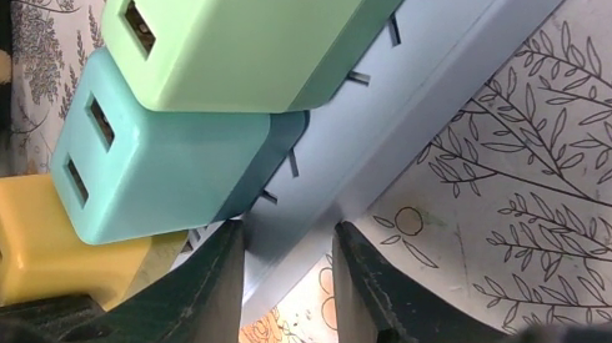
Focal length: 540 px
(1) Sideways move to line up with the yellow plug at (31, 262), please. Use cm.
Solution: 5.6 cm left
